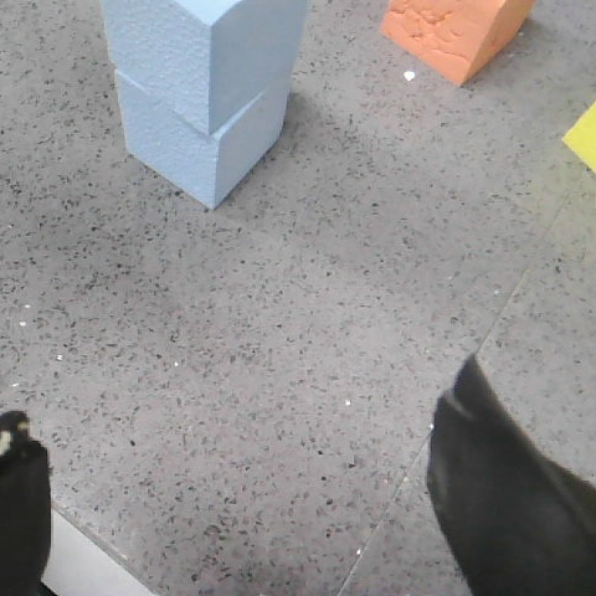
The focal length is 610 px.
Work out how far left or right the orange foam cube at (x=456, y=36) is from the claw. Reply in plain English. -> It's 12.2 centimetres to the right.
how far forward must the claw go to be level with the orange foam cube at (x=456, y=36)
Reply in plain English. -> Around 26.3 centimetres to go.
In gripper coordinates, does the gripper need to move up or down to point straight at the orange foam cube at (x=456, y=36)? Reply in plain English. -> The gripper should go up.
